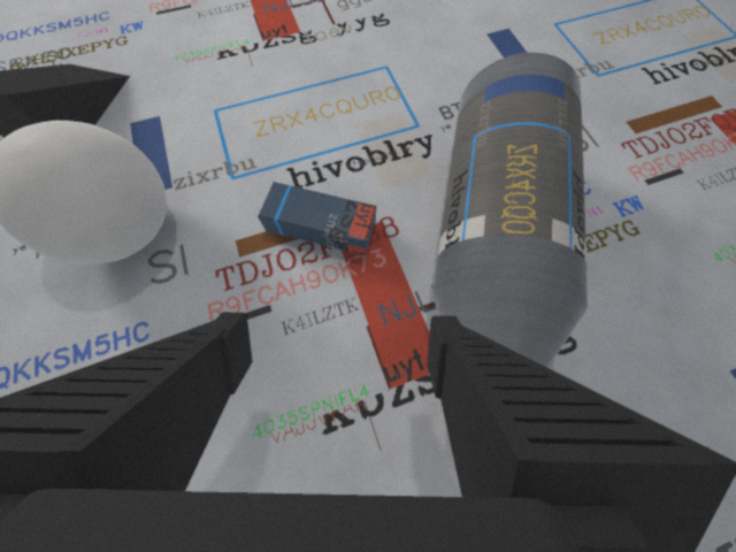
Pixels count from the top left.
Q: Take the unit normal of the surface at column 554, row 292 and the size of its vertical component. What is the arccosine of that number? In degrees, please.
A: about 32°
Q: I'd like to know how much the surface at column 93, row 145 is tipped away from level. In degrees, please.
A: about 38°
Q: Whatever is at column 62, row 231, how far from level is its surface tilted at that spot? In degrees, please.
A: about 63°
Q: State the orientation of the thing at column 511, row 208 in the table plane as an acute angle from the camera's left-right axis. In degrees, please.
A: about 78°
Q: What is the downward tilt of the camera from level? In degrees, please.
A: about 69°
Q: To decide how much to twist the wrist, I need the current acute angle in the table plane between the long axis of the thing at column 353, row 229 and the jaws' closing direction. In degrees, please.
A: about 14°
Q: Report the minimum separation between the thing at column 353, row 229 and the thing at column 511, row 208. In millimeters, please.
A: about 36 millimeters
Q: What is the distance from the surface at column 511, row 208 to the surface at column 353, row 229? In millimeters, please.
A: about 78 millimeters
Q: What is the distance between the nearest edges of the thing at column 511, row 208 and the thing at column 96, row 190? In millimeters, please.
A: about 139 millimeters
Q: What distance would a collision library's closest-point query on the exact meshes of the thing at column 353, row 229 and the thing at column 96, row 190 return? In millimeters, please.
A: about 47 millimeters
